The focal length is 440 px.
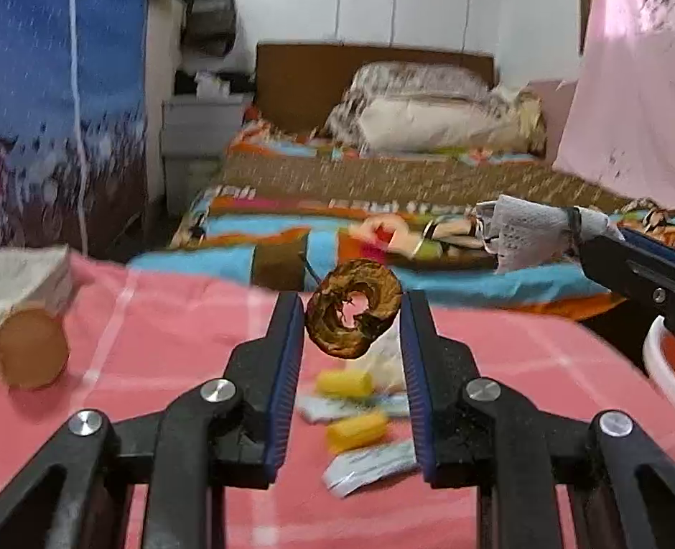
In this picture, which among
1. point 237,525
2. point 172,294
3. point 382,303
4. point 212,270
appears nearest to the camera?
point 382,303

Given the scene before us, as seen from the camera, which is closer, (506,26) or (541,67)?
(541,67)

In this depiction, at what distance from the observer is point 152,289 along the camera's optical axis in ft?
1.11

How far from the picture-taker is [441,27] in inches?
91.21

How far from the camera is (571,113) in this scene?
5.286 ft

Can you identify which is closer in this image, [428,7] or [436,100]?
[436,100]

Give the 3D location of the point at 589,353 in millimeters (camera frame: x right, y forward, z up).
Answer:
(199, 309, -70)

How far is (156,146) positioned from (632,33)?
7.031 feet

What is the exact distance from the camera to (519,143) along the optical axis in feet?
6.59

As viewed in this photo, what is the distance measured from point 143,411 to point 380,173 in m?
1.38

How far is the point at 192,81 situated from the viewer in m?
2.07

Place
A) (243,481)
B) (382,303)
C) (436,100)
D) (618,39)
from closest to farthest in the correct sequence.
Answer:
(243,481) < (382,303) < (618,39) < (436,100)

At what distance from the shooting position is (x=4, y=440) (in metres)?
0.18

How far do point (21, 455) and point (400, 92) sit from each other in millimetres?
2081

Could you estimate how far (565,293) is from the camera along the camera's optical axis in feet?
2.13

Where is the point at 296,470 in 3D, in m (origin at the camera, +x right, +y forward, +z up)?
(-0.020, 0.197, -0.094)

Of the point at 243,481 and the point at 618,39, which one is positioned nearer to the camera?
the point at 243,481

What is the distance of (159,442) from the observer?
0.225 ft

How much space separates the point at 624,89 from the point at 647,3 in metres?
0.36

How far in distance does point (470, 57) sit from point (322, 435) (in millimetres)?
2656

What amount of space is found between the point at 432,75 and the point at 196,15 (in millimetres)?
1368

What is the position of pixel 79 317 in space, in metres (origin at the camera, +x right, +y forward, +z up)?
(-0.193, 0.292, -0.039)

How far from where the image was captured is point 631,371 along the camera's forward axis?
29.3 cm
